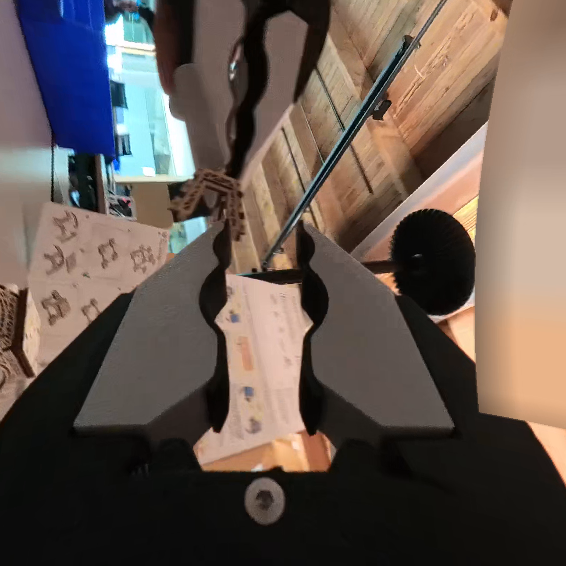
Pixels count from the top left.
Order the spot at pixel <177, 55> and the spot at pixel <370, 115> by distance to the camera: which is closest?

spot at pixel <177, 55>

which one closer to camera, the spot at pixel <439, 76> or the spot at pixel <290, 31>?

spot at pixel <290, 31>

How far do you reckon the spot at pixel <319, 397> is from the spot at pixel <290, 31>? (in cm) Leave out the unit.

17.4

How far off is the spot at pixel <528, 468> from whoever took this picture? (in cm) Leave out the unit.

6.2

